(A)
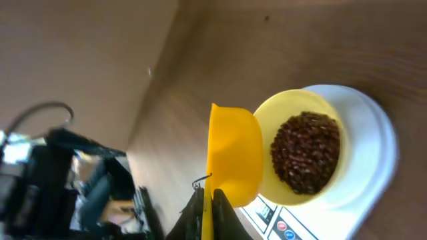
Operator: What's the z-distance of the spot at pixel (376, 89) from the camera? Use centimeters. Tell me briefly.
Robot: Looks like 24.1 cm.
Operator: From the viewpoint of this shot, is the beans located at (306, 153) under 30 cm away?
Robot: yes
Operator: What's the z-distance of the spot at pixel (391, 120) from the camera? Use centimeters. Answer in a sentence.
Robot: It's about 22.4 cm away.
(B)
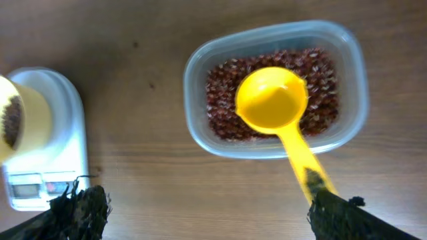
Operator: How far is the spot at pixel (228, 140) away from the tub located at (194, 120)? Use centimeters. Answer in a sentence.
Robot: They're about 4.5 cm apart.
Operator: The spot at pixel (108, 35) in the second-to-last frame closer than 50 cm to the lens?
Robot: no
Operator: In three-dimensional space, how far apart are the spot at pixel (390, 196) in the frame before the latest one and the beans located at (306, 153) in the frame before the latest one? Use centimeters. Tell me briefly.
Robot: Looks like 8.6 cm.
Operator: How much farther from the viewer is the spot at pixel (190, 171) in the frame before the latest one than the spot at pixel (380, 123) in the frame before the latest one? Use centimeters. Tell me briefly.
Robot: Close to 31.1 cm.
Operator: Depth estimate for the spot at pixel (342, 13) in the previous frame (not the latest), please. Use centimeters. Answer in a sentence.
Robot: The camera is 29.7 cm from the spot at pixel (342, 13) in the previous frame (not the latest).
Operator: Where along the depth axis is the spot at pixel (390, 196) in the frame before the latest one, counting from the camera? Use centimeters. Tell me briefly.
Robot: About 21.0 cm.
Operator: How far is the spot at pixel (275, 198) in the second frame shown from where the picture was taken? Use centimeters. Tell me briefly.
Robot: About 26.4 cm from the camera.
